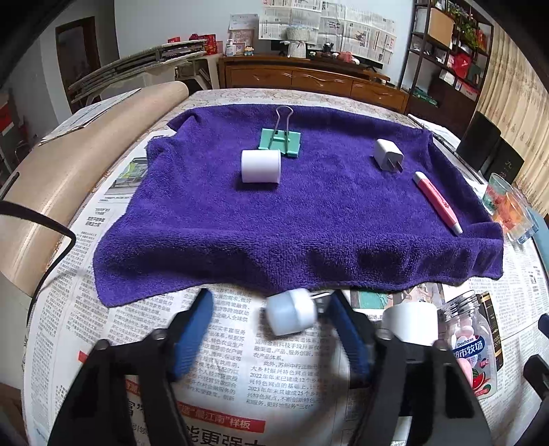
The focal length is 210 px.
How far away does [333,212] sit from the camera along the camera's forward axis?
0.161 meters

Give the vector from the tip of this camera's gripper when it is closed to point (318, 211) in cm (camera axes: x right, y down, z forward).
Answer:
(3.7, -5.6, 3.0)

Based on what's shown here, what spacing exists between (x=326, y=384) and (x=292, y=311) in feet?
0.161

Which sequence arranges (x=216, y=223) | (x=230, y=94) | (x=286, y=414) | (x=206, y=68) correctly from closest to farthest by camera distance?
(x=286, y=414) → (x=216, y=223) → (x=230, y=94) → (x=206, y=68)

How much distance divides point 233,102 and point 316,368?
0.417m

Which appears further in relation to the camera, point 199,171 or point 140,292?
point 199,171

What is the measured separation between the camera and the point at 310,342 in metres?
0.108

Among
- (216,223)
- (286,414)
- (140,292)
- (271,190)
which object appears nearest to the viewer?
(286,414)

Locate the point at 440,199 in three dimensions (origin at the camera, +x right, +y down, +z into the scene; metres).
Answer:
(0.177, -0.041, 0.166)

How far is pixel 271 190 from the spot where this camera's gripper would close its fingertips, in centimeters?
8.6

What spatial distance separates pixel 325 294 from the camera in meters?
0.125

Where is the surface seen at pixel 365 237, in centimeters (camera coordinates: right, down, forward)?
(5.1, -0.1, 10.6)

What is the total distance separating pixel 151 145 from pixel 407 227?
0.238 metres

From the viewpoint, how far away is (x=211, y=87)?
150.5 cm

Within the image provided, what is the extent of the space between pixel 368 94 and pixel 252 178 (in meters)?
2.086

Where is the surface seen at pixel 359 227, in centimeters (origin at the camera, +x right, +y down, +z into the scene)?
(6.8, -0.9, 15.2)

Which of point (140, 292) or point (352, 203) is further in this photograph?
point (352, 203)

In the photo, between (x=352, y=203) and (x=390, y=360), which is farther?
(x=352, y=203)

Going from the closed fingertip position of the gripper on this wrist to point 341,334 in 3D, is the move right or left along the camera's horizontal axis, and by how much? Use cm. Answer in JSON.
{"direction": "right", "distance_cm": 3.5}

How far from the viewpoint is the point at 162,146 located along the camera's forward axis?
0.154 meters

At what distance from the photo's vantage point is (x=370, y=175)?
19.4 cm

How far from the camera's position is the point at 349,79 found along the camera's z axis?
141.1cm

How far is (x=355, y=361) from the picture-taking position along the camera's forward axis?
0.070 metres

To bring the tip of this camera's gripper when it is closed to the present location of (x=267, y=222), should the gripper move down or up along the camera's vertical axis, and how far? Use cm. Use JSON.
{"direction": "up", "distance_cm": 4.6}

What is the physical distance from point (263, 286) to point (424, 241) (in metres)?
0.103

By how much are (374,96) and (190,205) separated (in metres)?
2.154

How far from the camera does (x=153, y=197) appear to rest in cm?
13.4
